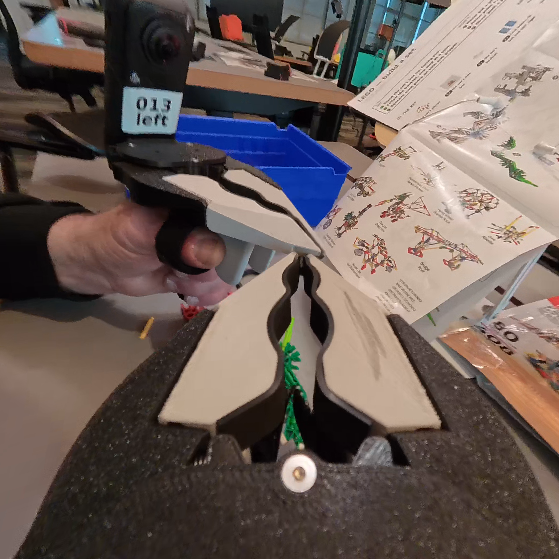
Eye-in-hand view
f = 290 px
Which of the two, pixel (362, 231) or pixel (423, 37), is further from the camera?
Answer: pixel (423, 37)
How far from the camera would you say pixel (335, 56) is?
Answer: 3.021 meters
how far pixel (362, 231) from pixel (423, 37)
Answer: 0.322 meters
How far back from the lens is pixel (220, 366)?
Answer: 0.077 meters
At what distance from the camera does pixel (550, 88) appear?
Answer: 0.258 meters
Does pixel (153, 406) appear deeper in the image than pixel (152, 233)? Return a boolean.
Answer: false
